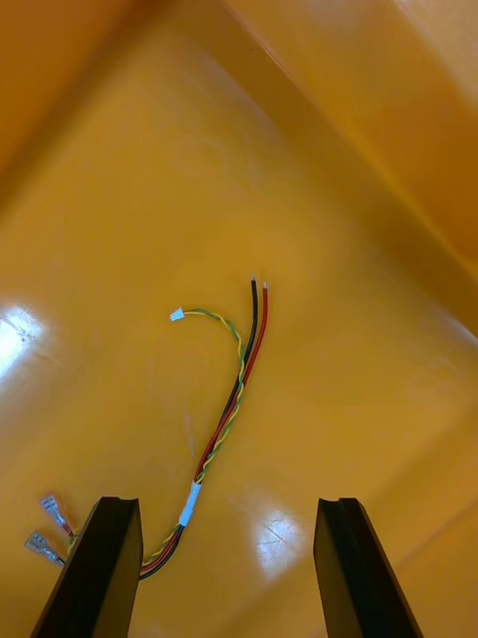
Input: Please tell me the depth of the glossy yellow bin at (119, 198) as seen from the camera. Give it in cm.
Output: 15.9 centimeters
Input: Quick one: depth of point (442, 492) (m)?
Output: 0.196 meters
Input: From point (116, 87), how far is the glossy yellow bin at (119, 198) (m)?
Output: 0.042 meters
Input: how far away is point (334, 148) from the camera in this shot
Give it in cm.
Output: 15.8 centimeters
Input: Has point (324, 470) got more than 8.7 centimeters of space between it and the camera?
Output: yes
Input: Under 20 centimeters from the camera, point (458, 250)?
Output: yes
